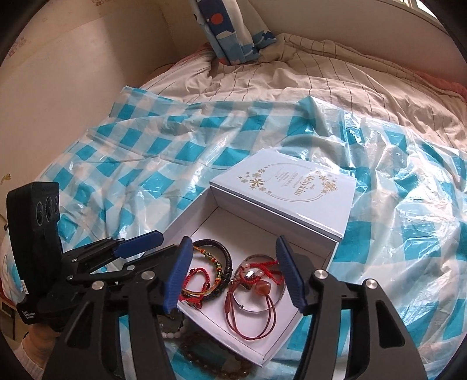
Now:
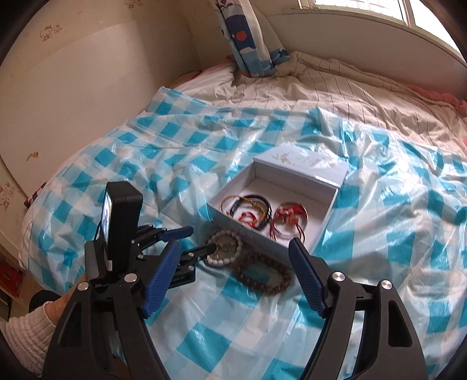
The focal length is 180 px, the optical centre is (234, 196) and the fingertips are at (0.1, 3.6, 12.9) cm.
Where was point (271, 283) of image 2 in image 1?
[227, 366]
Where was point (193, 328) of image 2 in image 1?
out of view
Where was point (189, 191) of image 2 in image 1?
[132, 229]
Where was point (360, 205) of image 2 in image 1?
[371, 257]
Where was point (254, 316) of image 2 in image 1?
out of view
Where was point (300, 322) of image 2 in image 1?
out of view
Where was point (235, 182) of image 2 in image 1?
[187, 217]
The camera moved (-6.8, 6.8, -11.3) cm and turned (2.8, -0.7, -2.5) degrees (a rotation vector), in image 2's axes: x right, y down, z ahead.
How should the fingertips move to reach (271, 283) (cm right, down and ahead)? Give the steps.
Match in image 1: (227, 366)
Lens distortion: too large to triangulate
Estimated depth ≈ 23.1 cm
Right of the camera ≈ 5.3 cm
Down from the camera ≈ 12.4 cm
Offset = (right, down, depth) − fingertips = (5.3, 12.4, 23.1) − (0.1, 3.6, 12.9) = (5.2, 8.8, 10.2) cm
Would the fingertips close on that exact spot? no
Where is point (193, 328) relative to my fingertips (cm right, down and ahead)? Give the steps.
Match in image 1: out of view, so can't triangulate
Estimated depth ≈ 19.0 cm
Right of the camera ≈ -5.6 cm
Down from the camera ≈ 18.0 cm
Offset = (right, down, depth) − fingertips = (-5.6, 18.0, 19.0) − (0.1, 3.6, 12.9) = (-5.7, 14.4, 6.1) cm
Would the fingertips close on that exact spot? no
